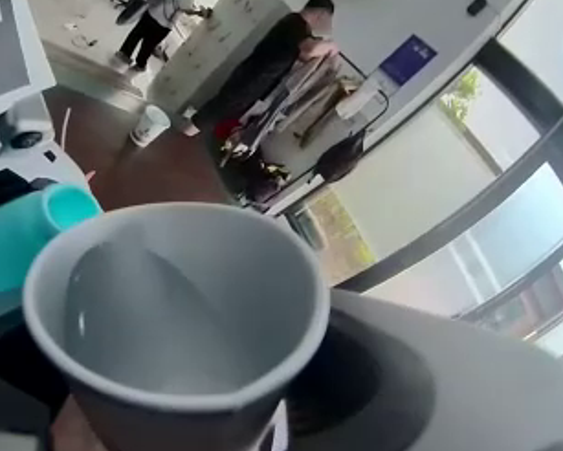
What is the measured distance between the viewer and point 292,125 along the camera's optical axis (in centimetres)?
246.3

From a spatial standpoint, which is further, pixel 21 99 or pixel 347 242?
pixel 347 242

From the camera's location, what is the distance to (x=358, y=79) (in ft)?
7.215

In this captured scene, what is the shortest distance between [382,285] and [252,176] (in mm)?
1472

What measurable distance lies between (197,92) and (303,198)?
66.90 inches

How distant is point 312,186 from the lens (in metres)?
2.705

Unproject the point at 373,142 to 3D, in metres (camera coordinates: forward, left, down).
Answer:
(2.486, -0.841, -0.698)

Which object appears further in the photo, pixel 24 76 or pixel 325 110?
pixel 325 110

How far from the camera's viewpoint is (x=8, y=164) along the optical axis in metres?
0.094

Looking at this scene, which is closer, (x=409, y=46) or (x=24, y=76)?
(x=24, y=76)

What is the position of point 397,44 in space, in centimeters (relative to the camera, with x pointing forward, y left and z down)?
(215.9, -112.0, -146.3)

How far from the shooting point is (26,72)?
77mm

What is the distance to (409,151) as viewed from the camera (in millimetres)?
2463

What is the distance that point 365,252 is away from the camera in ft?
8.665

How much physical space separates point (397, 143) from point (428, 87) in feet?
1.841

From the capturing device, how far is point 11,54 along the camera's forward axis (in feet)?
0.216

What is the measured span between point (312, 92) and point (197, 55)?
5.483 feet

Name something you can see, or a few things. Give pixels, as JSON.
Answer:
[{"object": "cup", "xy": [173, 323]}]
